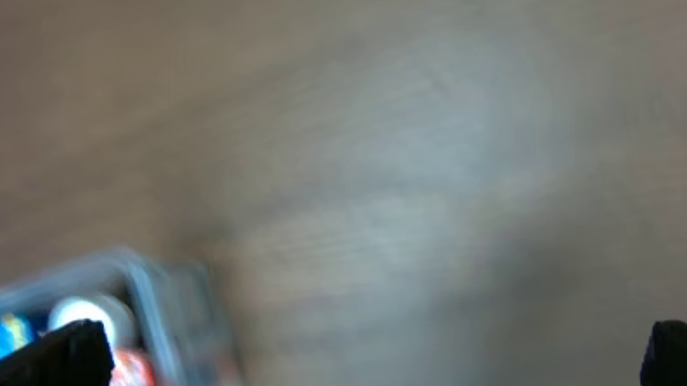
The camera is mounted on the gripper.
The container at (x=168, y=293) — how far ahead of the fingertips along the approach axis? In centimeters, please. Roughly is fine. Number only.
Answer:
19
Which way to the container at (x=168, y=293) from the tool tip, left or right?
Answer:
left
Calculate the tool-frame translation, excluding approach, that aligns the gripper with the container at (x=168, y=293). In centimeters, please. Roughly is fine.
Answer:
left by 12 / down by 14
